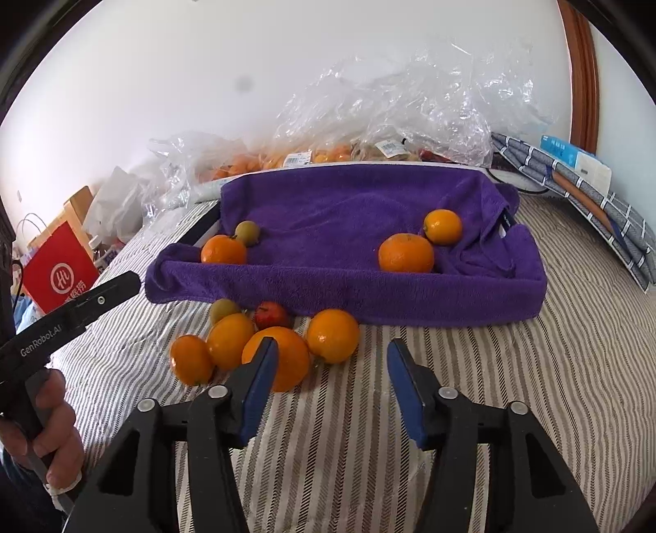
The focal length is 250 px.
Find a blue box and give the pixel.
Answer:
[574,158]

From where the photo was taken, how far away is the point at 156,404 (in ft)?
0.201

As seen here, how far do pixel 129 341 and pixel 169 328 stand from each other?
0.057 m

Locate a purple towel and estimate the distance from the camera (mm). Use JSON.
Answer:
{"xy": [328, 283], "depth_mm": 158}

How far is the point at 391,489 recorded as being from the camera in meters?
0.089

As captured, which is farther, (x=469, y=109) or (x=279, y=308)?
(x=469, y=109)

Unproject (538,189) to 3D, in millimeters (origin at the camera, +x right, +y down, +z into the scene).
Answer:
(293, -128, 255)

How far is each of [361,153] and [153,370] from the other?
1.275 ft

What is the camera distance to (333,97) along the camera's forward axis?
1.215ft

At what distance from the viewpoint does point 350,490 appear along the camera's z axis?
0.092 m

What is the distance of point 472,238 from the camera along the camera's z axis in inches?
7.95

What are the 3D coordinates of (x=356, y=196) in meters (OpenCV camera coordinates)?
(0.028, -0.098, 0.290)

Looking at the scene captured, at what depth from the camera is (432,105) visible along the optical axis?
0.314m

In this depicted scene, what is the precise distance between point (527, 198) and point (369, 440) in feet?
1.223

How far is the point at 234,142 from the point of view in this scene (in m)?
0.421

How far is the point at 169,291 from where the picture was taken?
0.215 meters

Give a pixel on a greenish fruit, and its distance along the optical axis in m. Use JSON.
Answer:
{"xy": [247, 233], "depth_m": 0.244}

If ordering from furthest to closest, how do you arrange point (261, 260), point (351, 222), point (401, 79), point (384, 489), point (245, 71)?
point (245, 71) → point (401, 79) → point (351, 222) → point (261, 260) → point (384, 489)

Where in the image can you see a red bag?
(58, 271)

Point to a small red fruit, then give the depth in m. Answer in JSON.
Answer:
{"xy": [271, 315], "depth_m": 0.166}

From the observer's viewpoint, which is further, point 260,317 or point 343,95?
point 343,95

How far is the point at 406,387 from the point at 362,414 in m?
0.053
